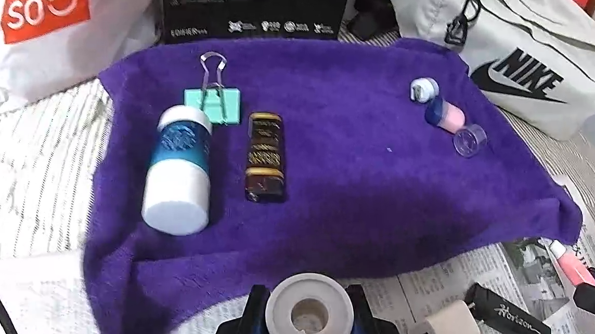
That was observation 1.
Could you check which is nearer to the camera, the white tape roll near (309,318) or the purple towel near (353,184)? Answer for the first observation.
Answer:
The white tape roll
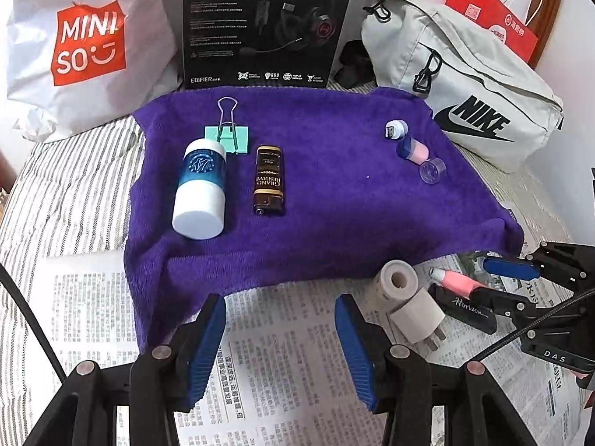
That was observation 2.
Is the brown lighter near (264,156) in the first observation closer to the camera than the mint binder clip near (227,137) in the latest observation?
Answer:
Yes
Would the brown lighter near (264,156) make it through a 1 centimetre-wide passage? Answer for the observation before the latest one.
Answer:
No
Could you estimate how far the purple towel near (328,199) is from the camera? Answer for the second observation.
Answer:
~22.9 centimetres
